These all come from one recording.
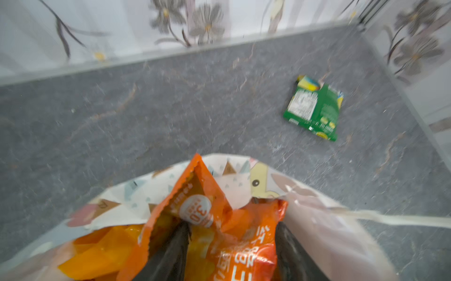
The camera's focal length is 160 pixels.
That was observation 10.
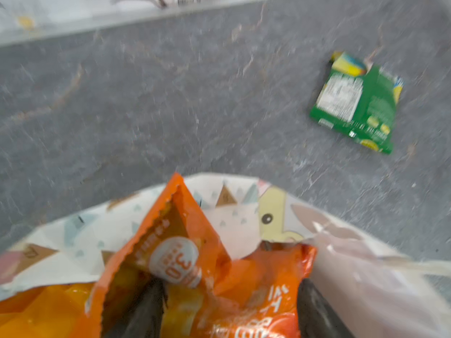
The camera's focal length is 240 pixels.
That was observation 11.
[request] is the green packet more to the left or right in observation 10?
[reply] right
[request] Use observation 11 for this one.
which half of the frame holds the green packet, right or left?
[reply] right
